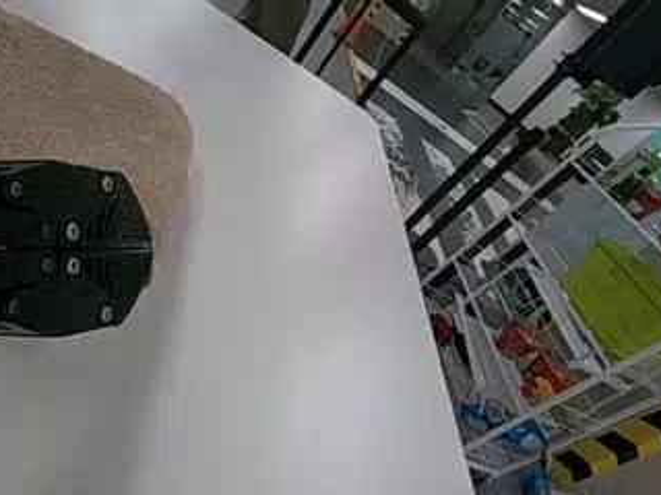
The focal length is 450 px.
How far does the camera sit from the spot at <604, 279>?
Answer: 1348 millimeters.
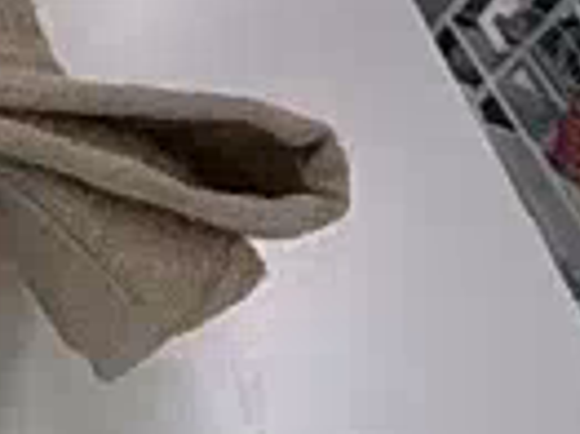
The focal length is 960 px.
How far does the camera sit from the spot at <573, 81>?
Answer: 2534 millimeters.
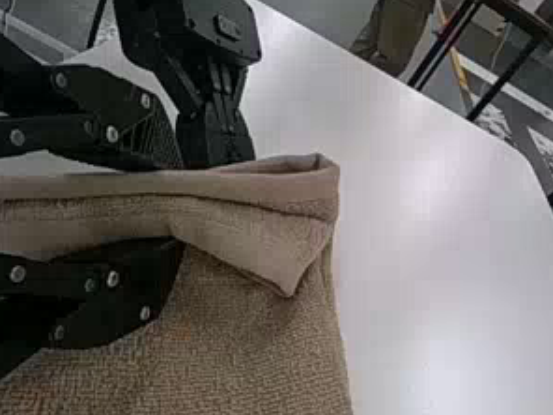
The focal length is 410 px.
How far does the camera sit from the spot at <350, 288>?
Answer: 302 millimeters.
